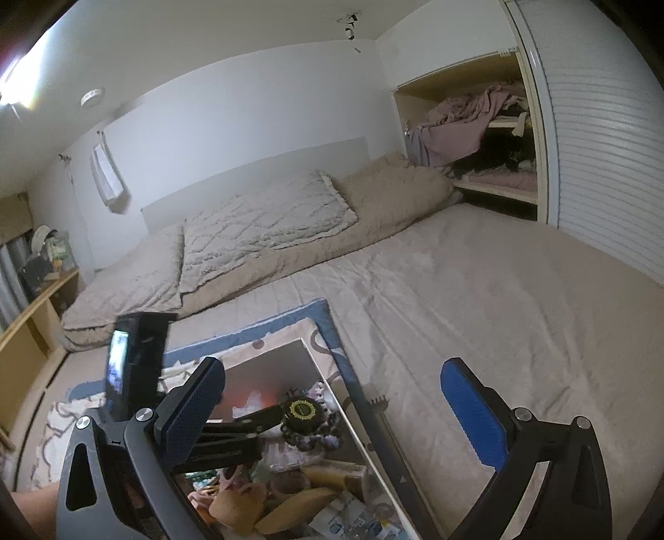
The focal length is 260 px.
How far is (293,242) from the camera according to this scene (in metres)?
0.865

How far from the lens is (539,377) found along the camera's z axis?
0.931ft

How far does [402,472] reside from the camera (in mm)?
252

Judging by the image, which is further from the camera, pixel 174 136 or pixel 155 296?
pixel 174 136

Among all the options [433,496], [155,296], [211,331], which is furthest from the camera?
[155,296]

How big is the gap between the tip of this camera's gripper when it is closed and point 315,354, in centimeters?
34.2

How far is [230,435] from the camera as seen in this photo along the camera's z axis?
143 mm

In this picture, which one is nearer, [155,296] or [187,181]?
[155,296]

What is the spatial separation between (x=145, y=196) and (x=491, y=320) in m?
1.396

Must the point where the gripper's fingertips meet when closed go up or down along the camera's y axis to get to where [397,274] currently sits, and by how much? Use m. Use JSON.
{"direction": "up", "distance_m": 0.066}

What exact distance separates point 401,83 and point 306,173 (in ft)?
2.287

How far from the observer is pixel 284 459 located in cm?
24.2

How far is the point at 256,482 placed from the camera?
23.3 cm

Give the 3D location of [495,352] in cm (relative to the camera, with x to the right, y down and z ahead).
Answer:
(27.5, 11.3, 36.3)

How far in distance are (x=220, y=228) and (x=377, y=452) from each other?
2.841 ft

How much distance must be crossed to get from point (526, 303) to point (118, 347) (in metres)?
0.623

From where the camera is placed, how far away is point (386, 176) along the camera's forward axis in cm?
107.6

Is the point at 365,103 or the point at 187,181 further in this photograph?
the point at 365,103

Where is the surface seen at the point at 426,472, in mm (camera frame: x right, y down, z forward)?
(116, 235, 244)

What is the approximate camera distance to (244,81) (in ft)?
2.805

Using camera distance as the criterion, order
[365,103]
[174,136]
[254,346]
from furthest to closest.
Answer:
[365,103] > [174,136] > [254,346]

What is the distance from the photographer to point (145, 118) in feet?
2.490

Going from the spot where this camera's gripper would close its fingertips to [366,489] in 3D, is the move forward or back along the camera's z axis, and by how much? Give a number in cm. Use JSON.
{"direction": "forward", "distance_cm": 8.3}

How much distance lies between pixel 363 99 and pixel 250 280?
41.33 inches

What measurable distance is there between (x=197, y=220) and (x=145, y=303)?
391mm

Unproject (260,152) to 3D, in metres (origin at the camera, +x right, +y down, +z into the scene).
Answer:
(-0.338, -0.618, 1.038)

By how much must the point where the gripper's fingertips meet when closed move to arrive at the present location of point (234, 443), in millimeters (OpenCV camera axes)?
(-66, 67, 7)
